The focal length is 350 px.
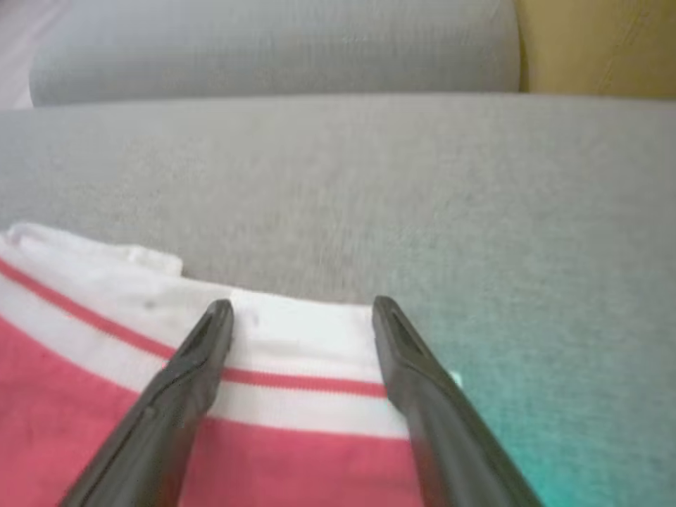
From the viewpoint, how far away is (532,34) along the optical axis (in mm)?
350

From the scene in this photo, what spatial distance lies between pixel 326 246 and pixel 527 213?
0.07 m

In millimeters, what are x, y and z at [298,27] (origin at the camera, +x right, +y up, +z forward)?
(-36, 205, 326)

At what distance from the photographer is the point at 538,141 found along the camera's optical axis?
16.3 cm

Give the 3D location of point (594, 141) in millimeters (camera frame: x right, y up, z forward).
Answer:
(110, 48, 162)

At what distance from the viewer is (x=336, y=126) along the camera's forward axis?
0.18 m

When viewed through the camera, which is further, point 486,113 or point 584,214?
point 486,113

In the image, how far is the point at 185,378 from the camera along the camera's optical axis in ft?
0.24

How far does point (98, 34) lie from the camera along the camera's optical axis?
0.36m

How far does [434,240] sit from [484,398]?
0.182 feet

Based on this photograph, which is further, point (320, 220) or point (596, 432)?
point (320, 220)

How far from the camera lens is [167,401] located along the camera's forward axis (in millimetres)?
67

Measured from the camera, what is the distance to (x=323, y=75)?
33.3 cm

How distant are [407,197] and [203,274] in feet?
0.28

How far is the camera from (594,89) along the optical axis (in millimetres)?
310

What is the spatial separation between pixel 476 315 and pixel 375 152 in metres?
0.09

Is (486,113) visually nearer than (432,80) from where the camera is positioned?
Yes
